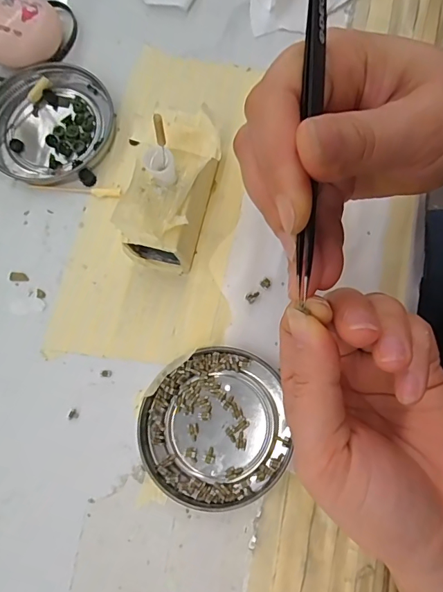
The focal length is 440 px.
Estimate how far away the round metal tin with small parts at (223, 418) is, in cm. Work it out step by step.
Endpoints: (214, 346), (214, 511)
Physical size ≈ 8.7 cm
Size in pixels = 511 - 346 = 165 px
Depth = focal length × physical size / size in pixels = 440 × 8.7 / 165 = 23.2 cm
